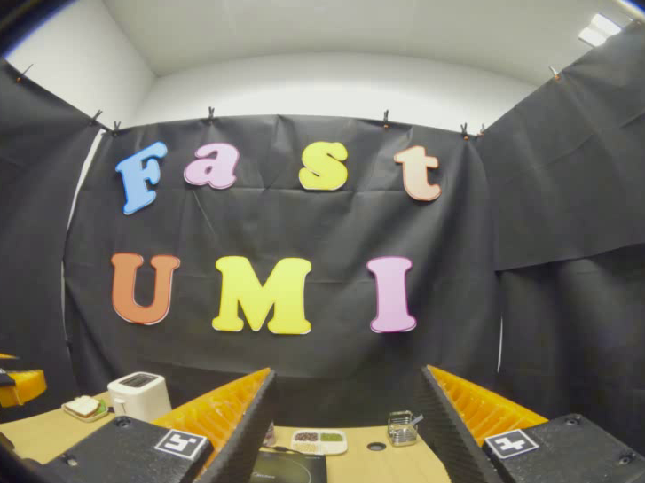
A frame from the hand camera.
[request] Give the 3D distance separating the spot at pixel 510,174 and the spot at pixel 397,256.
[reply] 59.8 centimetres
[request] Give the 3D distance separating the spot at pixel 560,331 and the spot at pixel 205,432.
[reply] 92.7 centimetres
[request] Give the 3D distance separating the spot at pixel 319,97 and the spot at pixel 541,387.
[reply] 200.3 centimetres
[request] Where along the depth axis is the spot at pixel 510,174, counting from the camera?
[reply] 90.6 centimetres
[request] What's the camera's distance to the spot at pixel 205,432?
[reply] 7.7 centimetres
